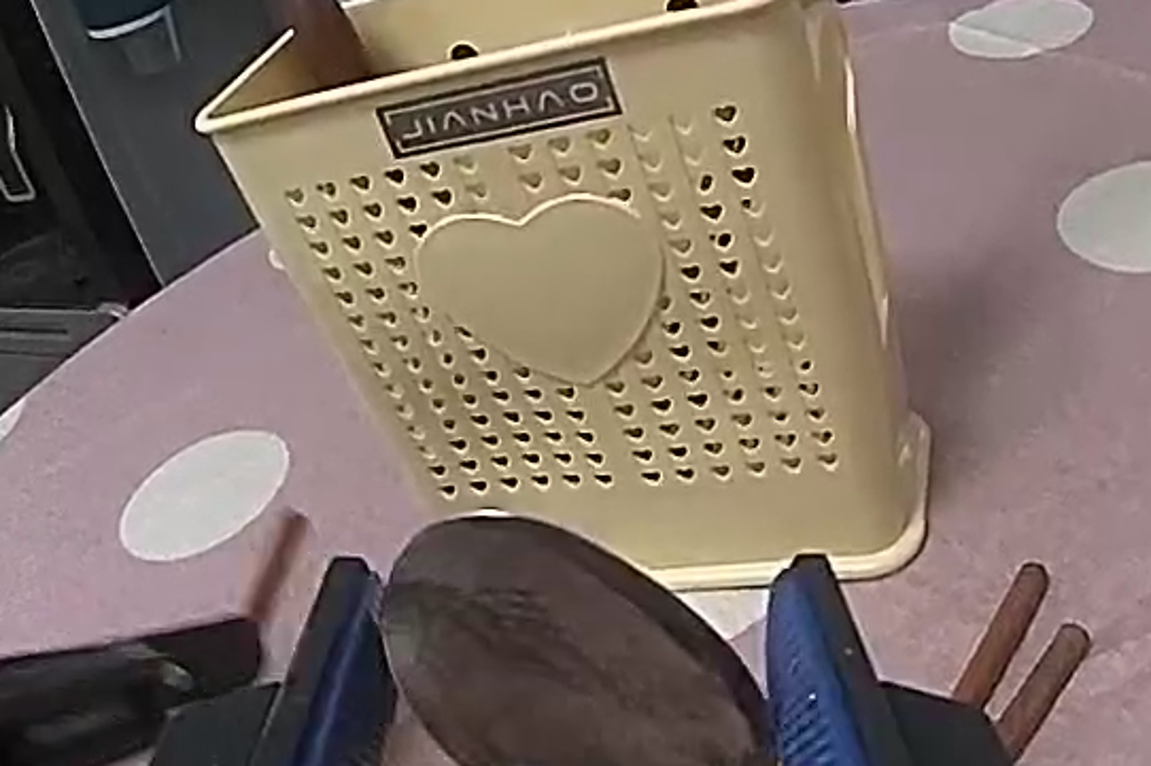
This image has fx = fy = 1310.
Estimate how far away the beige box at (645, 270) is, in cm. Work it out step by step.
Actual size ≈ 13.2 cm
Endpoints: (328, 333), (878, 225)
Apparent size = sqrt((878 - 328)^2 + (333 - 225)^2) = 561 px
Distance from the camera = focal length * actual size / apparent size = 1310 * 13.2 / 561 = 30.8 cm
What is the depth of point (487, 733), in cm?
11.4
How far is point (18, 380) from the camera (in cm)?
116.4
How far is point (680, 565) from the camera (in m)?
0.330
